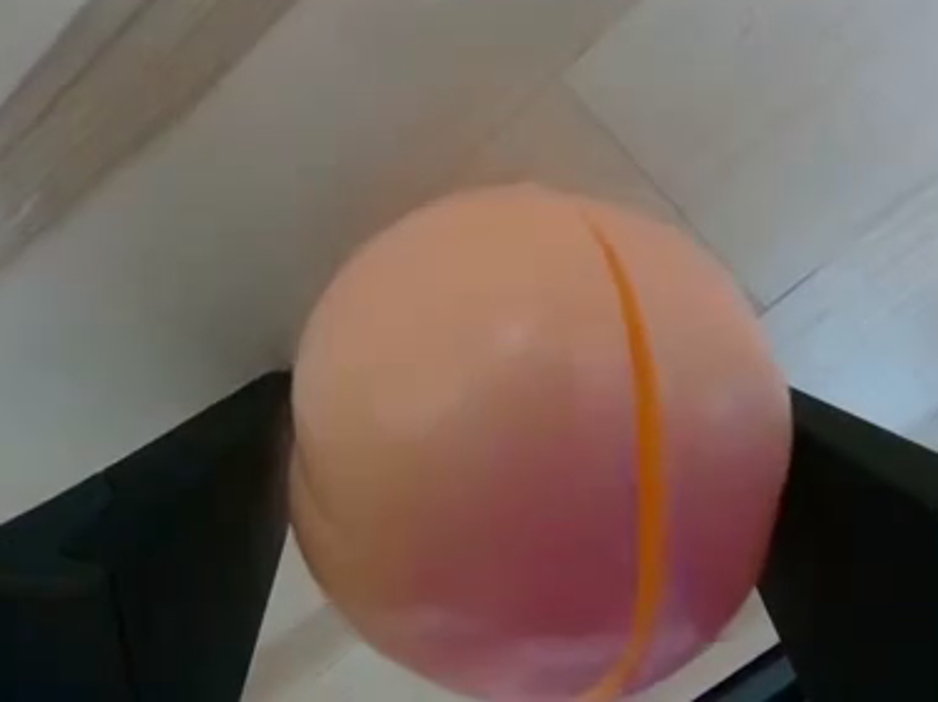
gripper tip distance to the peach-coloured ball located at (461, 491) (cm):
3.3
